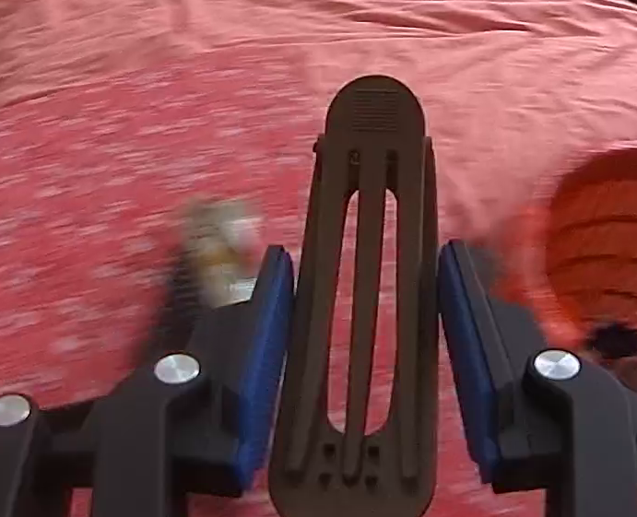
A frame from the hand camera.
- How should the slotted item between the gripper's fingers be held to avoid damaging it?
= Gently, by its sides, without excessive force
- Depth estimate for the dark brown slotted hair clip seen at <377, 115>, please. Give it in inches. Round it. Digits only.
= 5
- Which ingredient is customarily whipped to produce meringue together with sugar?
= Egg whites
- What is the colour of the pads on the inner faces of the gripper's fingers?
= Blue
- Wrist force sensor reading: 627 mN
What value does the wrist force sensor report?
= 627 mN
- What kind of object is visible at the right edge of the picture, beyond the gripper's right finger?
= A round, open container
